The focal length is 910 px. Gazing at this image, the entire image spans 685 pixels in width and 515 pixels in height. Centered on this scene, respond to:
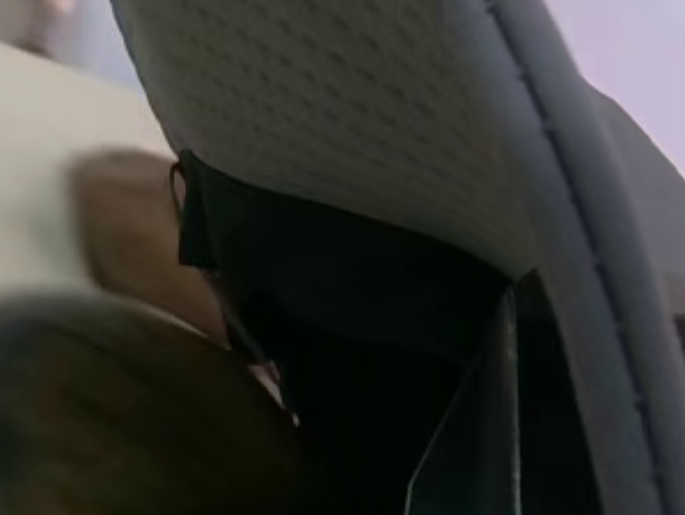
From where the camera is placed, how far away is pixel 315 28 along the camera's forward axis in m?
0.077

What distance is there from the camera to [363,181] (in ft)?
0.319

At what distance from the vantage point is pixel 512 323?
7.1 cm

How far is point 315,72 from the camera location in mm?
84

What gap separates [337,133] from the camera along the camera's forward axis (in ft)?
0.299

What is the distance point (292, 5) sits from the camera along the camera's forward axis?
3.00 inches
